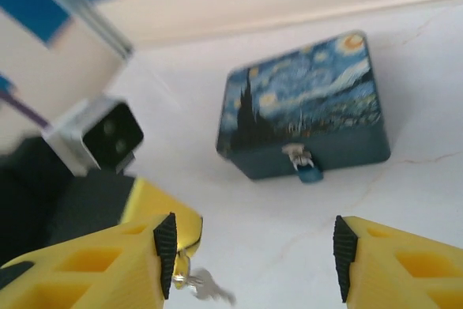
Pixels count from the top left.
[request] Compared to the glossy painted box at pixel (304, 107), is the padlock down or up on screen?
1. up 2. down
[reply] 2
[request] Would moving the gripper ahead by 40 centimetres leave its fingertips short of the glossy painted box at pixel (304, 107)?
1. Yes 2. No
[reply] 2
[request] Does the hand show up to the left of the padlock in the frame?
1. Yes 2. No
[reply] 1
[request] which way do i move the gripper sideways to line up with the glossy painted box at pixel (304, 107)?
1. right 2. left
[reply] 1
